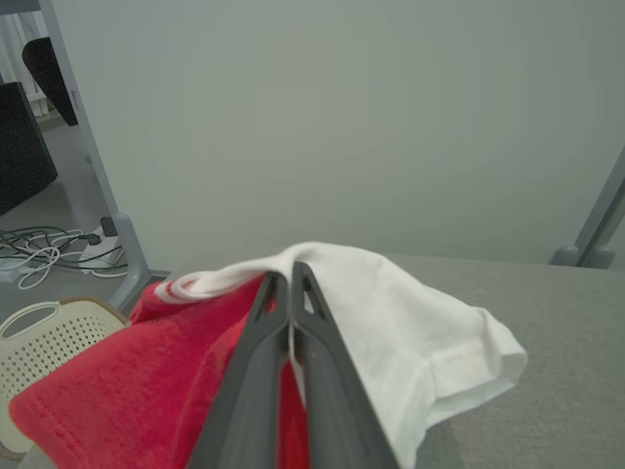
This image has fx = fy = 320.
- How far is the spot at pixel <47, 210> from me, looking through this camera, in metres?
- 1.181 metres
- How far back from the spot at pixel <512, 308> is the spot at pixel <563, 60> along the optical axis, in metres?
- 0.156 metres
- How much distance separates the camera from the spot at pixel <212, 39>, in metres?
- 0.479 metres
- What distance is the spot at pixel <437, 33> from the camera at, in metres?
- 0.453 metres
- Say how far the spot at pixel <437, 33> is from the spot at pixel <47, 210>. (in metres)
- 1.425 metres
- Under 0.98 metres from the camera, the spot at pixel <91, 310>? (yes/no)
- Yes
- depth from camera for the spot at pixel <126, 37>
(in metres)
- 0.483 metres
- Give an estimate of the distance between the spot at pixel <212, 39> and the spot at pixel <512, 308>. (in metres)
- 0.528 metres
